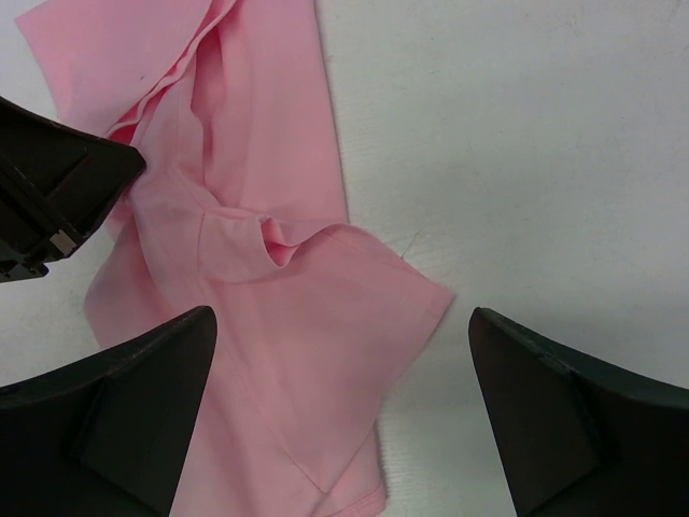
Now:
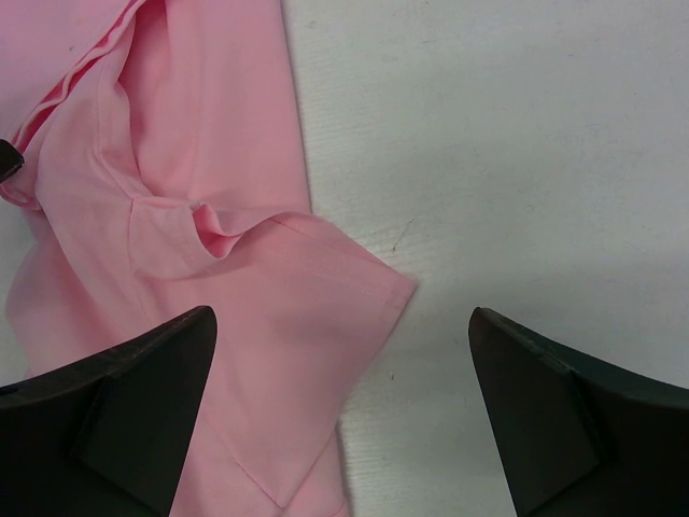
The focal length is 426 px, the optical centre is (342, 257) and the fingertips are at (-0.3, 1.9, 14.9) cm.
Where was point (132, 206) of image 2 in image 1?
[204, 216]
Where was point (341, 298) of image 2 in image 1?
[384, 306]
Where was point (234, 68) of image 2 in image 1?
[280, 95]
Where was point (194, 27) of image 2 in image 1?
[246, 58]
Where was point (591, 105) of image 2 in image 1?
[581, 128]
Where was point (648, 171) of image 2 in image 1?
[635, 188]
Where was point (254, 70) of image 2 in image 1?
[297, 98]
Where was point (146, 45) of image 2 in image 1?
[206, 74]
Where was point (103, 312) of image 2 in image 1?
[173, 311]
